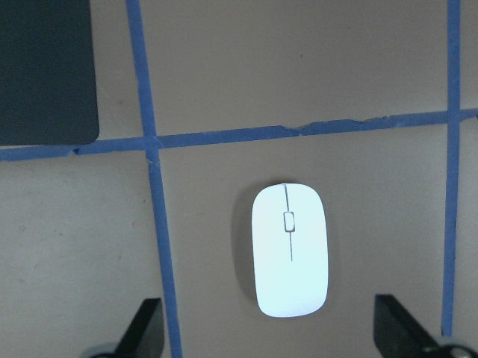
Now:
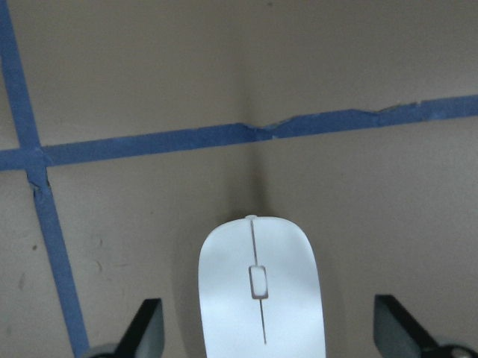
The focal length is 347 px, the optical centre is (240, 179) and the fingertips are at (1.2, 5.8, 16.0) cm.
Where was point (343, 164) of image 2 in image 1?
[342, 153]
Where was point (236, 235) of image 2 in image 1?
[275, 193]
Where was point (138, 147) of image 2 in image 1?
[216, 138]
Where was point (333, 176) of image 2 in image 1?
[335, 160]
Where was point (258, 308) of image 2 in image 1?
[288, 237]
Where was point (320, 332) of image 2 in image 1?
[325, 253]
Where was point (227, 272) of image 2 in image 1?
[269, 215]
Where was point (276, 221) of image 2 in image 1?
[301, 186]
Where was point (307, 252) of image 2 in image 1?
[319, 205]
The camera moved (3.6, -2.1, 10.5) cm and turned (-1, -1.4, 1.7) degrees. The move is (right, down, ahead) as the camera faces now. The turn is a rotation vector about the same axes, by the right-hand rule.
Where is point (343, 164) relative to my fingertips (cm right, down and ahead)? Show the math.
Same point in image 1: (342, 153)
Lens distortion: small
Without the rotation = (342, 153) rotated by (1, 1.4, -1.7) degrees = (351, 144)
Parallax in y = 144 − 164 = -20 px
Pixels from centre = 144 − 179 = -35 px
Depth = (focal length × move down − pixels from centre × move ahead) / parallax = (347 × (-2.1) − (-35) × 10.5) / (-20) = (-728.7 − (-367.5)) / (-20) = -361.2 / (-20) = 18.1 cm
Right of the camera = (x − centre x) × depth / focal length = (343 − 240) × 18.1 / 347 = 5.4 cm
Down from the camera = (y − centre y) × depth / focal length = (164 − 179) × 18.1 / 347 = -0.8 cm
From the fingertips = (right, down, depth) − fingertips = (5.4, -0.8, 18.1) − (1.2, 5.8, 16.0) = (4.2, -6.6, 2.1) cm
Between the fingers? no
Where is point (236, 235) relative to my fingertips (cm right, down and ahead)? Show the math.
Same point in image 1: (275, 193)
Lens distortion: small
Without the rotation = (275, 193) rotated by (1, 1.4, -1.7) degrees = (284, 186)
Parallax in y = 186 − 235 = -49 px
Pixels from centre = 186 − 179 = 7 px
Depth = (focal length × move down − pixels from centre × move ahead) / parallax = (347 × (-2.1) − 7 × 10.5) / (-49) = (-728.7 − 73.5) / (-49) = -802.2 / (-49) = 16.4 cm
Right of the camera = (x − centre x) × depth / focal length = (236 − 240) × 16.4 / 347 = -0.2 cm
Down from the camera = (y − centre y) × depth / focal length = (235 − 179) × 16.4 / 347 = 2.6 cm
From the fingertips = (right, down, depth) − fingertips = (-0.2, 2.6, 16.4) − (1.2, 5.8, 16.0) = (-1.4, -3.2, 0.4) cm
Between the fingers? no
